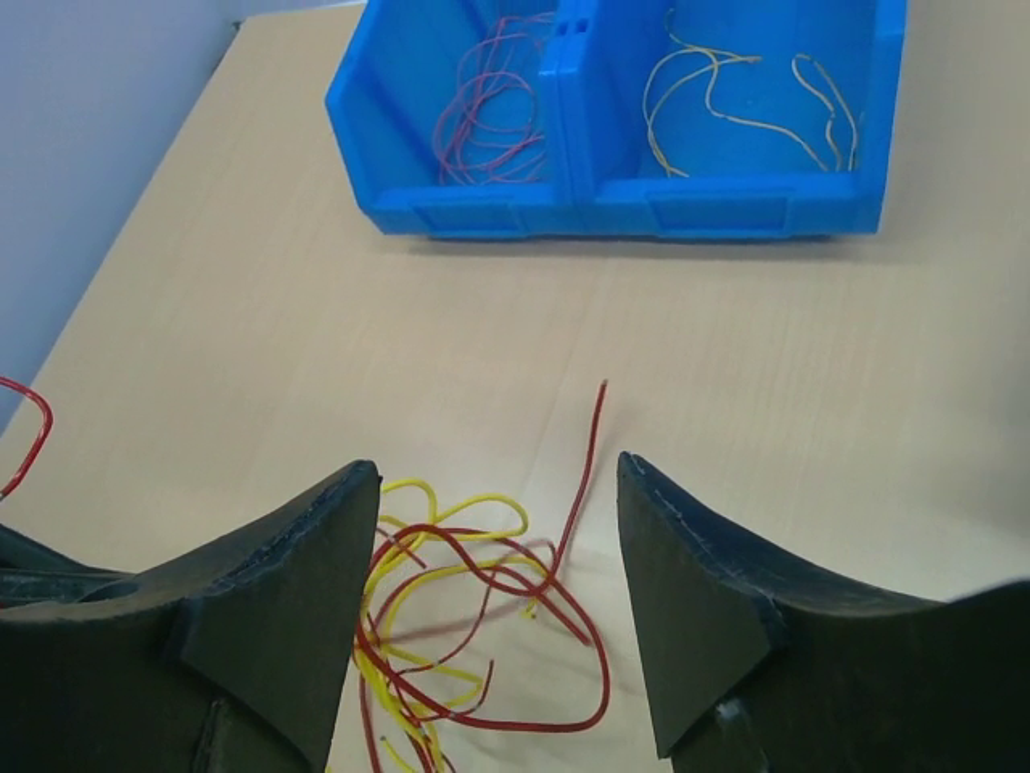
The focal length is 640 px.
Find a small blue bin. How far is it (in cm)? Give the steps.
Position in the image: (766, 161)
Edges: (332, 119), (892, 119)
Apparent size = 892 - 332 = 560 px
Real size ≈ 29.9 cm
Distance = focal length · real size / apparent size = 640 · 29.9 / 560 = 34.2 cm
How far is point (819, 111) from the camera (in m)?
0.377
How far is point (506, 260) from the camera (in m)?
0.426
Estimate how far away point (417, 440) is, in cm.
39.7
